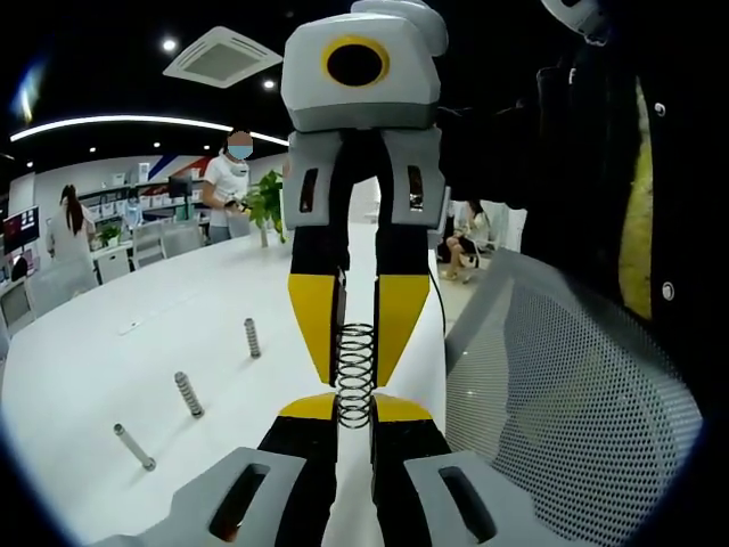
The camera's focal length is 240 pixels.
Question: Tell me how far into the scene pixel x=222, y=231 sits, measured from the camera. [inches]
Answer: 56.3 inches

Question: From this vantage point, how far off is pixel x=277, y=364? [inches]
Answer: 11.7 inches

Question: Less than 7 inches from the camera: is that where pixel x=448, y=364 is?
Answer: no

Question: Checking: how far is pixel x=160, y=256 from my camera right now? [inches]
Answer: 82.7 inches

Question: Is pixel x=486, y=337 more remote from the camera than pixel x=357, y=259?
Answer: no

